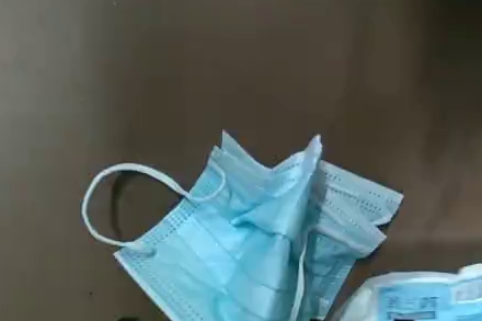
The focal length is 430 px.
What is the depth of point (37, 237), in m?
0.21
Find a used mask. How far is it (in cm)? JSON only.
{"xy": [259, 260], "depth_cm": 18.6}
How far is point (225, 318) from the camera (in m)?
0.18
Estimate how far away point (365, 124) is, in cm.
21.6
